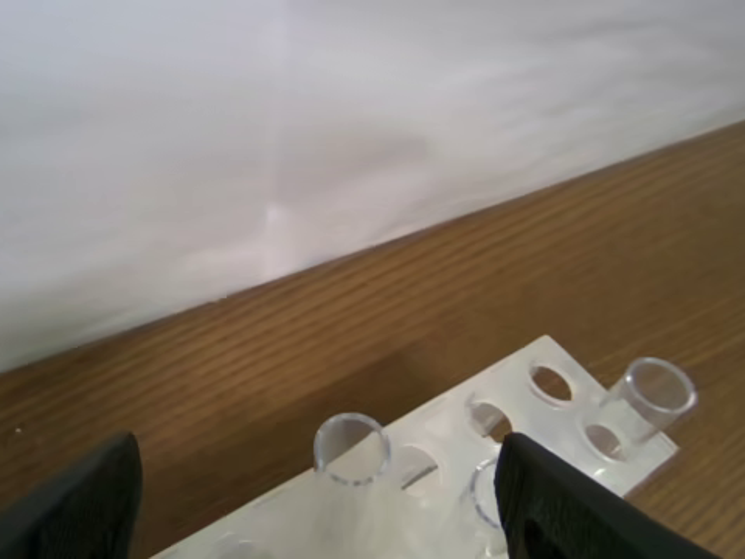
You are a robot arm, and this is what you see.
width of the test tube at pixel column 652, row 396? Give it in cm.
1.7 cm

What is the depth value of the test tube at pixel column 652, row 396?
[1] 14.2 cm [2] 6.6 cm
[1] 14.2 cm

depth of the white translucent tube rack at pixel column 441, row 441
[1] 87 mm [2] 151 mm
[2] 151 mm

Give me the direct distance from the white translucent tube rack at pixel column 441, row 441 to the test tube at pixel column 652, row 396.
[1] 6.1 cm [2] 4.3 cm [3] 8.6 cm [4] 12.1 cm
[1] 6.1 cm

